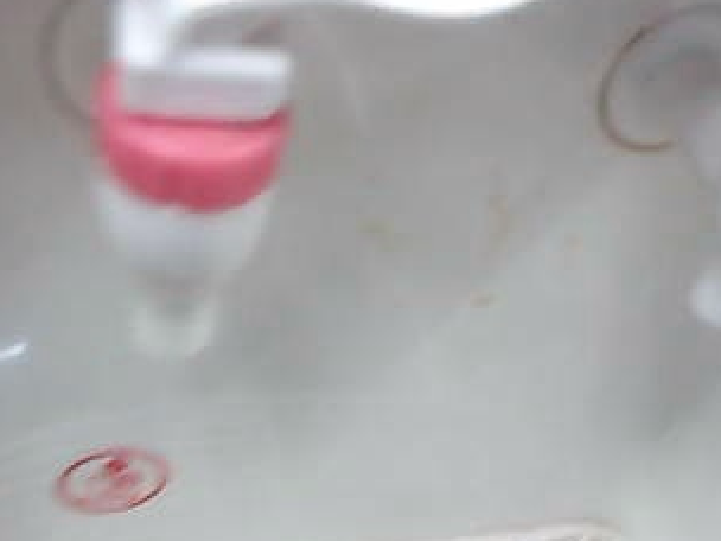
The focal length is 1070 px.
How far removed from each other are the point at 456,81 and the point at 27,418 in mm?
122

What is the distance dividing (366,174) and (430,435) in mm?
98

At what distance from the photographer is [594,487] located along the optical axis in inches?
13.09

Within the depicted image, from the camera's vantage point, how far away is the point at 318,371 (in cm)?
25.9

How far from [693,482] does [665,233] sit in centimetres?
9.3

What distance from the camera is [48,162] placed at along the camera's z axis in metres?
0.185

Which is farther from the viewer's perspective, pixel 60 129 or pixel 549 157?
pixel 549 157

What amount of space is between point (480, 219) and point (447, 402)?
0.065 metres

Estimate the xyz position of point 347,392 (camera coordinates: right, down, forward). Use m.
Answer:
(-0.003, 0.030, 0.267)

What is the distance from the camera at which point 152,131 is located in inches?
5.40

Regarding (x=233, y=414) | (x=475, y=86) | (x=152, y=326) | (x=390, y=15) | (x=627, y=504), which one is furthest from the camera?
(x=627, y=504)

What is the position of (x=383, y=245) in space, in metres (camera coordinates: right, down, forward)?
(0.005, -0.005, 0.233)

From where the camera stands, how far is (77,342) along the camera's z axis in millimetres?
230

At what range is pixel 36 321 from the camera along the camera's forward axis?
0.730 feet

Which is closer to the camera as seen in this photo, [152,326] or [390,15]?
[390,15]

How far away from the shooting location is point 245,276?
0.229 meters

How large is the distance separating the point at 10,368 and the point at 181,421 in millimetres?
45

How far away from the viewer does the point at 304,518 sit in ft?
0.998

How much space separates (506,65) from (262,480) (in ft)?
0.441

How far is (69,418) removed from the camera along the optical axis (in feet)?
0.815

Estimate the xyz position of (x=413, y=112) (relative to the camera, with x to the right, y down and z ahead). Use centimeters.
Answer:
(1.0, -3.0, 20.9)

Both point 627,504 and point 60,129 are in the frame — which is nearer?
point 60,129

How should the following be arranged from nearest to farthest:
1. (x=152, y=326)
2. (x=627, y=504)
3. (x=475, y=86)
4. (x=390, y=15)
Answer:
(x=390, y=15), (x=152, y=326), (x=475, y=86), (x=627, y=504)
